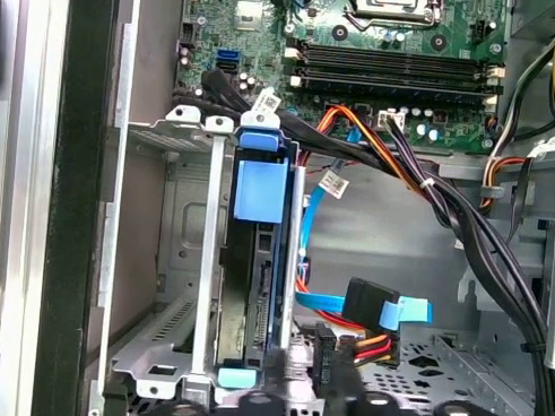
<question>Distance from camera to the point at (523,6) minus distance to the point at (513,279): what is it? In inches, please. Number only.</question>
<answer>3.3</answer>
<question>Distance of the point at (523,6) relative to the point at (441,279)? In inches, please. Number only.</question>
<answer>8.6</answer>
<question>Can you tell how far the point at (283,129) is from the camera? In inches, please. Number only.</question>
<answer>10.7</answer>
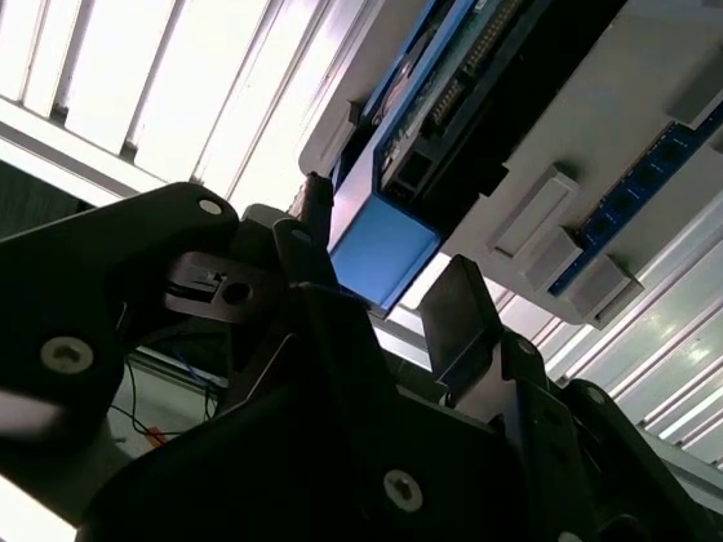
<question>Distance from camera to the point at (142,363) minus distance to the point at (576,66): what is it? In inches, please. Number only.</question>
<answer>42.7</answer>
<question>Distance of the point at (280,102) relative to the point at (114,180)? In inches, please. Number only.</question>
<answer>4.2</answer>
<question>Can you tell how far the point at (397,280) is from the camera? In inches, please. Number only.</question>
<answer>5.5</answer>
